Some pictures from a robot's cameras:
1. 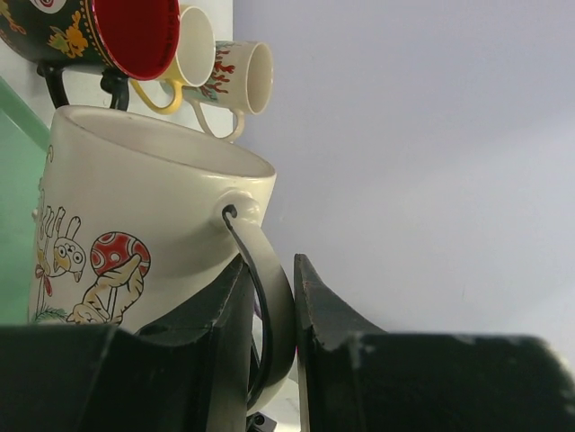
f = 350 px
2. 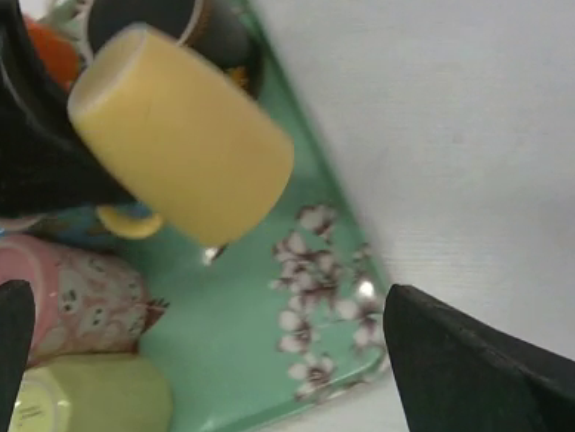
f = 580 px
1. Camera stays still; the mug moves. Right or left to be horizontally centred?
Right.
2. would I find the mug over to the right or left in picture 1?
Left.
